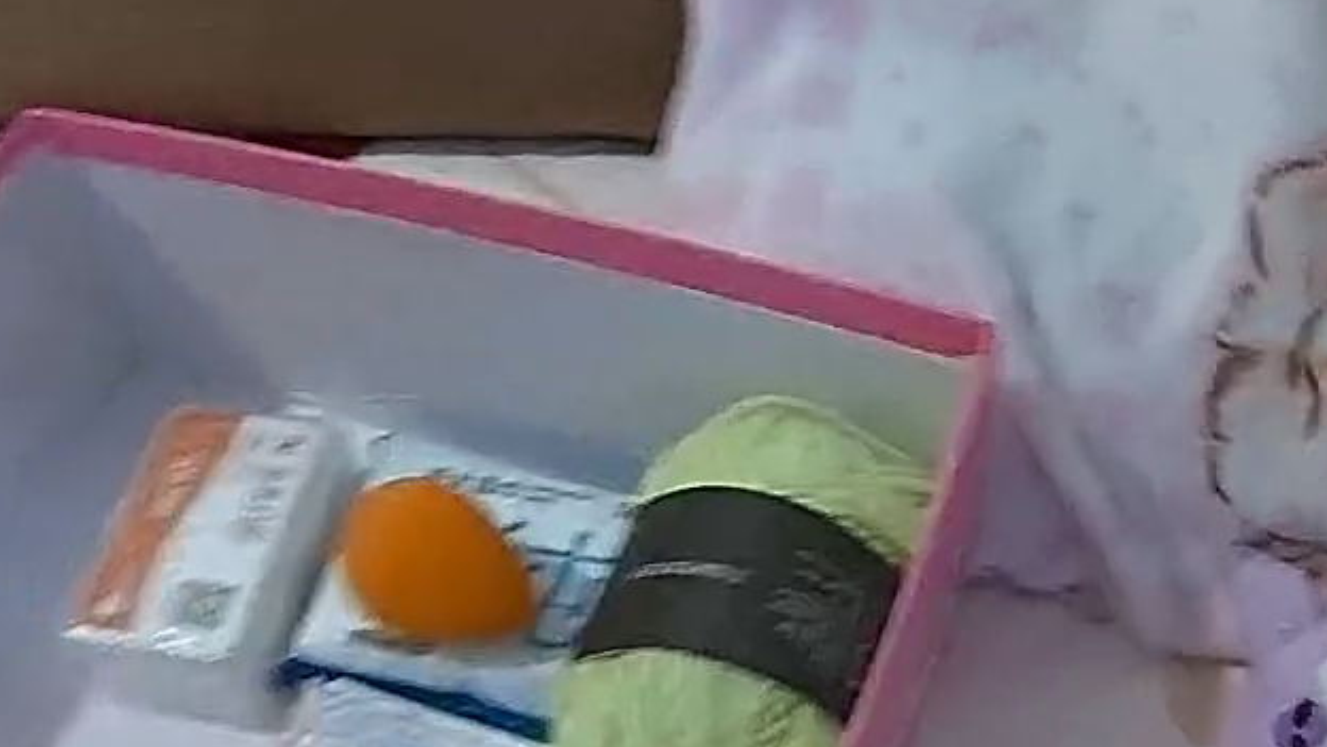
### Is the orange egg-shaped sponge too broad to fit between fingers with a 11 cm opening?
no

### In image coordinates, is the green yarn ball located right or left of the orange egg-shaped sponge?
right

### The orange-white pack is the target. Which way does the green yarn ball have to move in the image to reach it, right or left?
left

